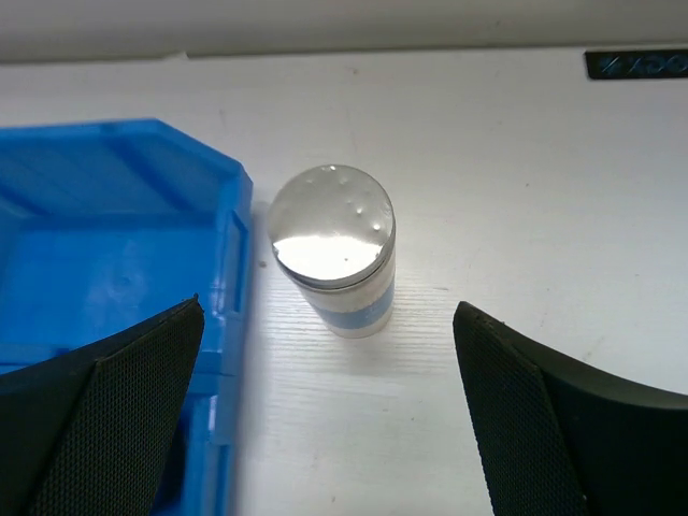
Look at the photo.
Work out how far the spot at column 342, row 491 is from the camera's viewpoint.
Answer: It's about 28.5 cm away.
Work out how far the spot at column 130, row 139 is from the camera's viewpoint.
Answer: It's about 26.6 cm away.
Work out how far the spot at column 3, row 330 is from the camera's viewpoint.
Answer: It's about 34.8 cm away.
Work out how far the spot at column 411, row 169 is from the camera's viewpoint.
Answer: It's about 35.9 cm away.
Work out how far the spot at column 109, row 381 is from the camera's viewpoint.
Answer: It's about 9.2 cm away.
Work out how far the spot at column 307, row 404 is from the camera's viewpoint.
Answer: It's about 30.6 cm away.
